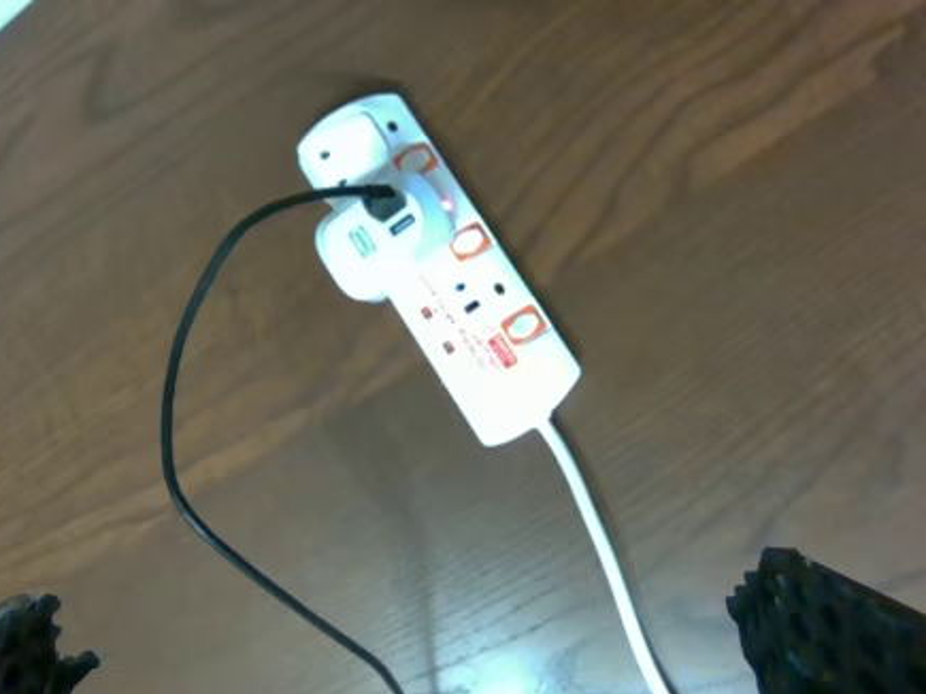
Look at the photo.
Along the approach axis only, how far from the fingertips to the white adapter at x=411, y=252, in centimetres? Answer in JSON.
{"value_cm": 27.6}

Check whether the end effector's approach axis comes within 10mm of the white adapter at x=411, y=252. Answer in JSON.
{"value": false}

